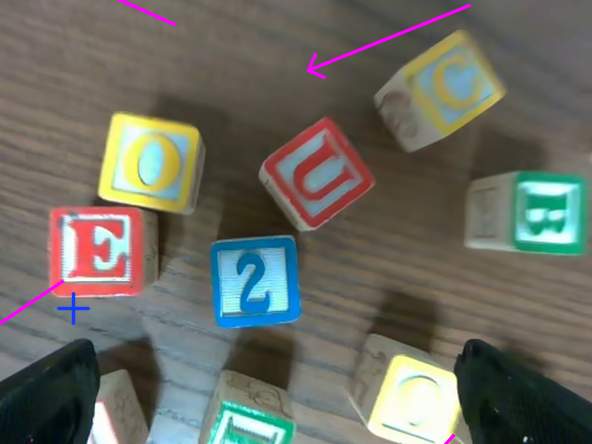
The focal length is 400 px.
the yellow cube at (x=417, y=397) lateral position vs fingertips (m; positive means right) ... +0.05
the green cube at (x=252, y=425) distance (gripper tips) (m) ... 0.05
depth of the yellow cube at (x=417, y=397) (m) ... 0.14
